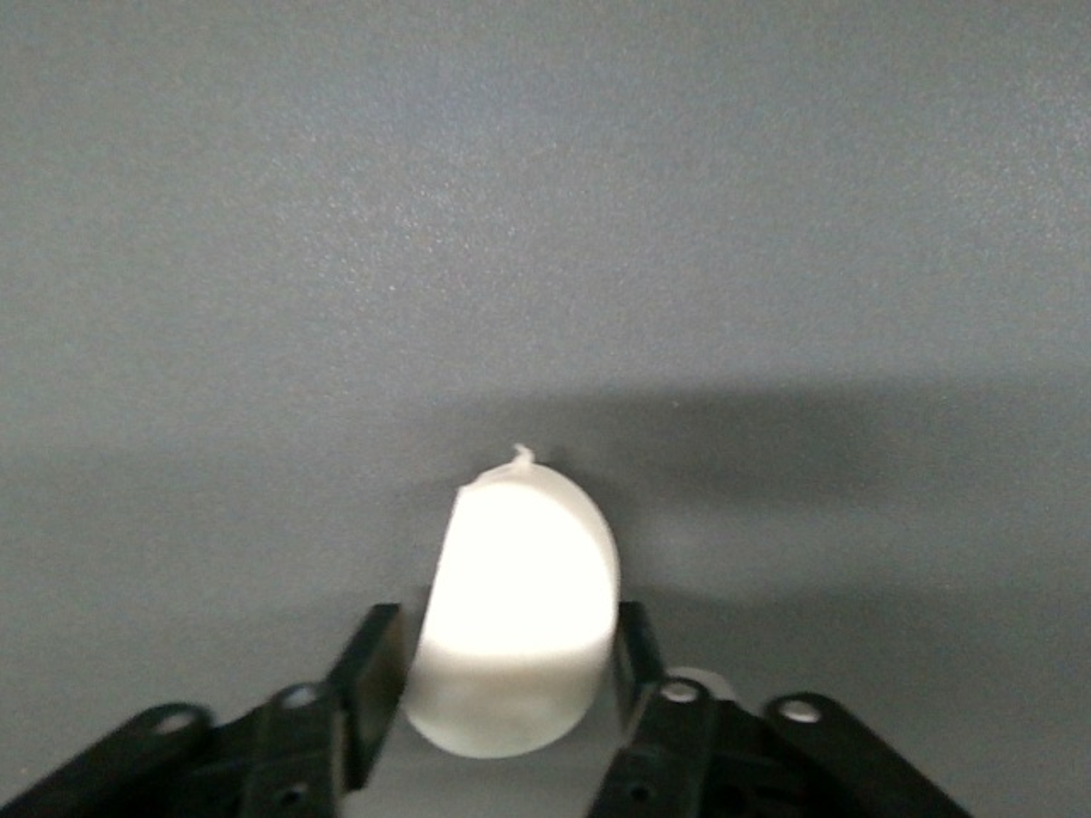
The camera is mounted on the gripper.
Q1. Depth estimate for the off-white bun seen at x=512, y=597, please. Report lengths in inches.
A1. 5.5in.

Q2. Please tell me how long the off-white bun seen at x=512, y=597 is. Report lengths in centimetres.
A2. 6.4cm.

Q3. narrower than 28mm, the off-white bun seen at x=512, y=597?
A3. No.

